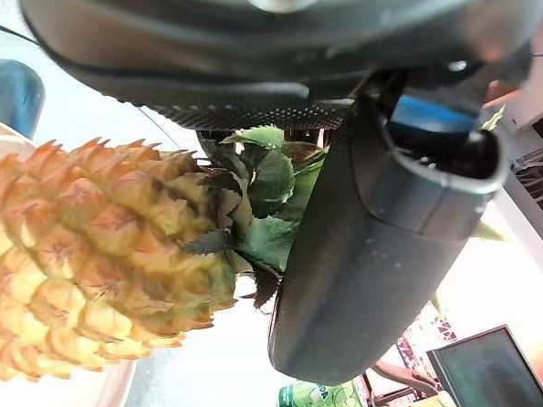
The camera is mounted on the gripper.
Input: Camera distance of the surface at (333,119)? In metres, please.
Output: 0.067 metres.
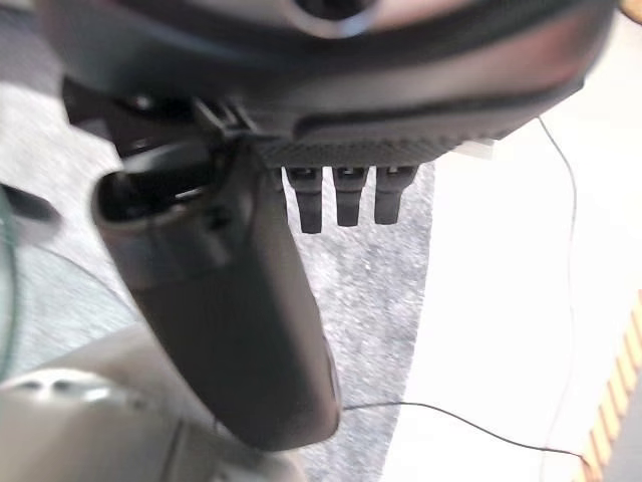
Input: Camera distance of the surface at (606,436)? In metres, please.
Output: 0.615 metres.
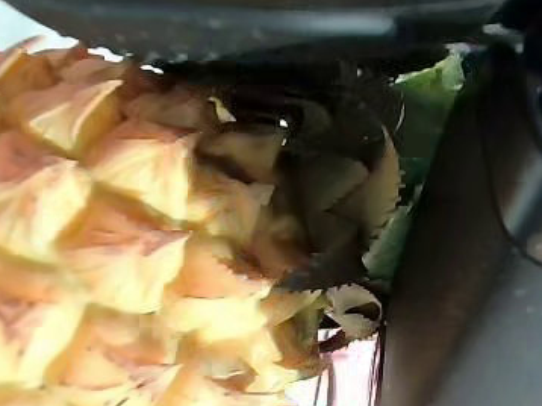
Input: Camera distance of the surface at (53,268)? In metres, please.
Output: 0.085 metres.
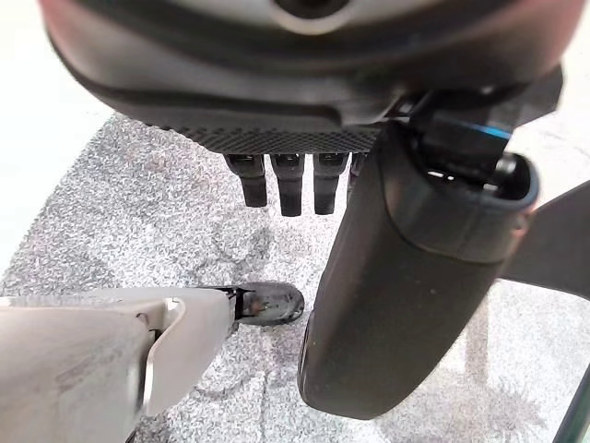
Input: Camera distance of the surface at (275,277)? In metres, please.
Output: 0.500 metres.
